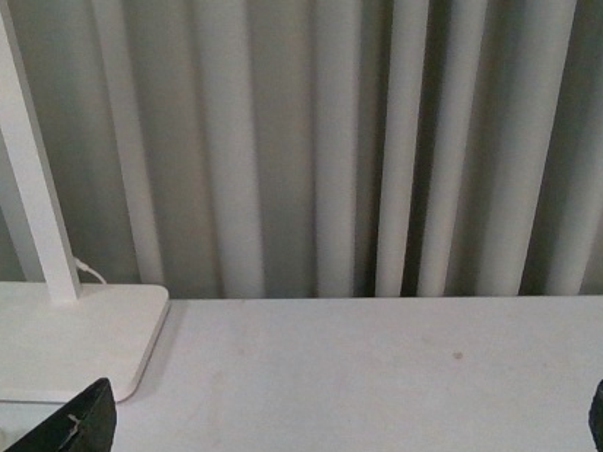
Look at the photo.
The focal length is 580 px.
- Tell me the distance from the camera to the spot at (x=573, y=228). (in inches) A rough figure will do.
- 23 inches.
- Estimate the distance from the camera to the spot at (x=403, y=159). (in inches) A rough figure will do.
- 22 inches.
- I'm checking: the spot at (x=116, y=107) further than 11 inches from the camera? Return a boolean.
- True
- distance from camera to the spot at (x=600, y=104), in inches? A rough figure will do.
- 21 inches.
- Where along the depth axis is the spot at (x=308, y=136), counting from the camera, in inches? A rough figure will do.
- 23 inches.
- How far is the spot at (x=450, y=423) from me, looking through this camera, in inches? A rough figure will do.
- 18 inches.
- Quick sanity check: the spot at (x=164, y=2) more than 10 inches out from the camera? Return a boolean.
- True
